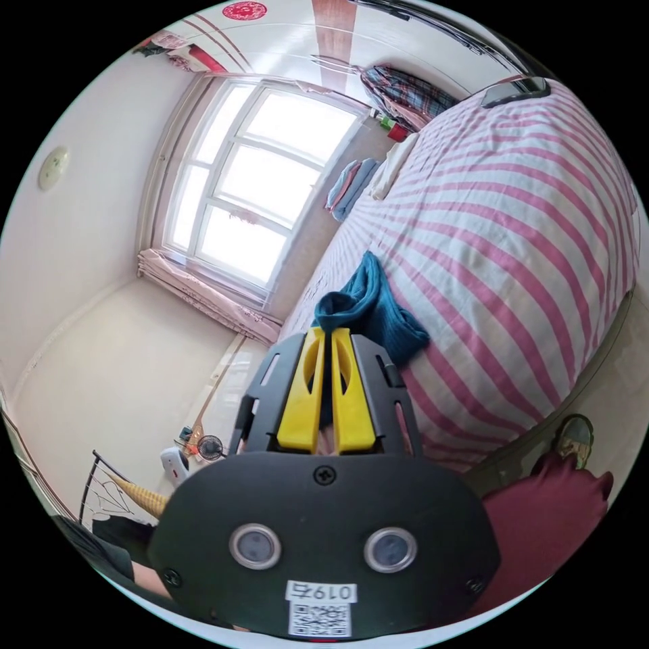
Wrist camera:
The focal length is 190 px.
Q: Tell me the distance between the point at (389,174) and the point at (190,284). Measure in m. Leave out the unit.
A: 3.13
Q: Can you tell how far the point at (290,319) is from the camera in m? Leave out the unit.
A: 2.39
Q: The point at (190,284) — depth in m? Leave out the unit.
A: 2.56
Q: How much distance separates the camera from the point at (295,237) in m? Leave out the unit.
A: 2.34
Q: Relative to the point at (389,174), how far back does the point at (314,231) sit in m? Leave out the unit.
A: 1.60
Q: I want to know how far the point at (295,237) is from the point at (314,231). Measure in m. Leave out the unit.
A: 0.27
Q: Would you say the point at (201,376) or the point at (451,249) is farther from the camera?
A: point at (201,376)
